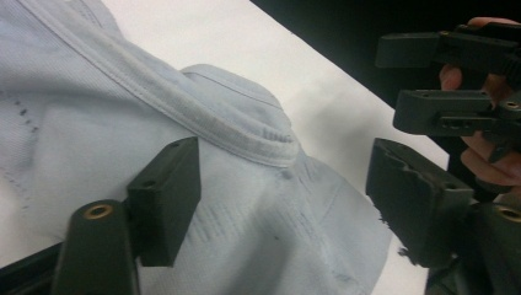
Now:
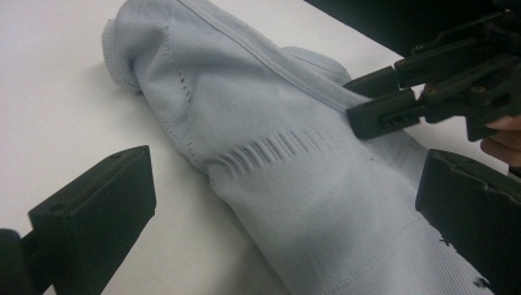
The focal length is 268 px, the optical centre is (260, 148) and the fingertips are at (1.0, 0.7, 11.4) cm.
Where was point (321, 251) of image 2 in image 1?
out of view
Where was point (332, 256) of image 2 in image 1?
out of view
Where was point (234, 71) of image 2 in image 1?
[99, 104]
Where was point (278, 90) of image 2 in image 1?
[163, 132]
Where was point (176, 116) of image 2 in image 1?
[15, 161]
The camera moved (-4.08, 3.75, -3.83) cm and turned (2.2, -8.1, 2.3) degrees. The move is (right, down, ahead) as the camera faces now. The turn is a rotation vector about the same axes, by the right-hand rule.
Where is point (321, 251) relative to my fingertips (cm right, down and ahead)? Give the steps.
In image 1: out of view, so can't triangulate
Depth ≈ 13.7 cm
Right of the camera = (x - centre x) × depth / focal length = (321 - 260) × 13.7 / 268 = 3.1 cm
Down from the camera = (y - centre y) × depth / focal length = (251 - 148) × 13.7 / 268 = 5.3 cm
From the fingertips = (right, down, depth) - fingertips = (3.1, 5.3, 13.7) - (1.0, 0.7, 11.4) = (2.1, 4.6, 2.3) cm
Would closing now pinch that exact spot? no
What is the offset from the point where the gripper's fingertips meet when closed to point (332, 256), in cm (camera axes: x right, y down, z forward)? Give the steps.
In image 1: out of view, so can't triangulate
Depth ≈ 13.8 cm
Right of the camera = (x - centre x) × depth / focal length = (332 - 260) × 13.8 / 268 = 3.7 cm
Down from the camera = (y - centre y) × depth / focal length = (256 - 148) × 13.8 / 268 = 5.6 cm
From the fingertips = (right, down, depth) - fingertips = (3.7, 5.6, 13.8) - (1.0, 0.7, 11.4) = (2.7, 4.9, 2.4) cm
Would closing now pinch that exact spot? no
